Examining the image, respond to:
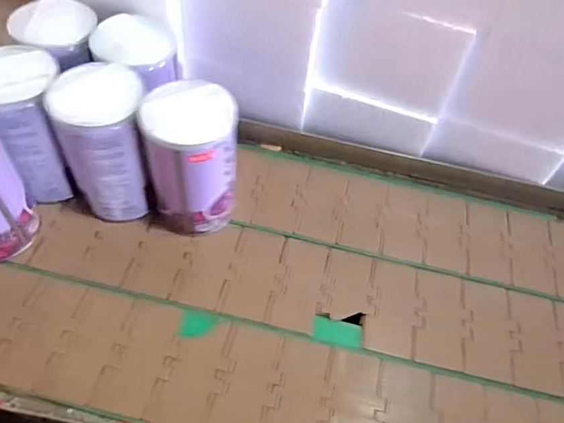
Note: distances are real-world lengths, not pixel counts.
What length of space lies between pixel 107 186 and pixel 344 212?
7.94 inches

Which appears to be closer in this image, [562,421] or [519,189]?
[562,421]

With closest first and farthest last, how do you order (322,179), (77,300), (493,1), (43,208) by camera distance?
(493,1)
(77,300)
(43,208)
(322,179)

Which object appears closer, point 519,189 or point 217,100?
point 217,100

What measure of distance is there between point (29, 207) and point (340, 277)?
0.25 metres

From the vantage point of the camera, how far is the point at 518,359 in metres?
0.37

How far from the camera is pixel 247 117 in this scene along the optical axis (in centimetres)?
48.0

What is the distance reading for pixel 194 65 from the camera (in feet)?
1.48

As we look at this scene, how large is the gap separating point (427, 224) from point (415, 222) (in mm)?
11

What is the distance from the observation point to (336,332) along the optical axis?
0.37 meters

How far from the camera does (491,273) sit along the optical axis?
0.41 meters

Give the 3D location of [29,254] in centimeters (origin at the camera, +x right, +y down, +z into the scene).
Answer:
(-19.8, 3.4, 38.7)

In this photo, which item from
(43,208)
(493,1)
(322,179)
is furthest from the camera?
(322,179)

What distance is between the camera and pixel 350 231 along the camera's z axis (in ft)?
1.40

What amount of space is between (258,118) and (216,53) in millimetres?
74

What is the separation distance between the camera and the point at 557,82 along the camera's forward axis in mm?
363

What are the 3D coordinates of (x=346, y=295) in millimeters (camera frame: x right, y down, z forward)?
(52, 68, 389)

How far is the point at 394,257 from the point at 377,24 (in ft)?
0.62

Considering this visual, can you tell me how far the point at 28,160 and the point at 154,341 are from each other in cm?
16.6

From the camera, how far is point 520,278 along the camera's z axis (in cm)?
41.0

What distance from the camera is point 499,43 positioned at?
0.35 m

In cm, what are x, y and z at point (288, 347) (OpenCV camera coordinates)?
(0.5, 10.0, 36.0)

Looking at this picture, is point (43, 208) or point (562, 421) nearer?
point (562, 421)
